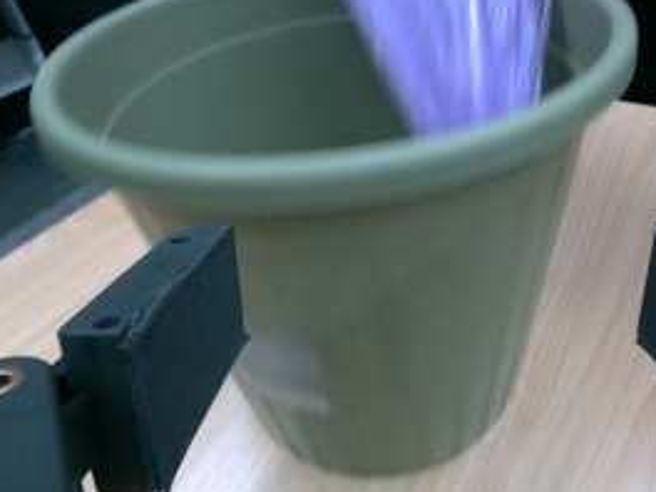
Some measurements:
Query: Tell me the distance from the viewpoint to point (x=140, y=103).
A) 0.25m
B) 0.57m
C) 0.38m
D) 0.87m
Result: A
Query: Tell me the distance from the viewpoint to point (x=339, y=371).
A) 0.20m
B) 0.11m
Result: A
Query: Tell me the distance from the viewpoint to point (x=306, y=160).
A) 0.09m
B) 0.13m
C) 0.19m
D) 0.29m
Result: B
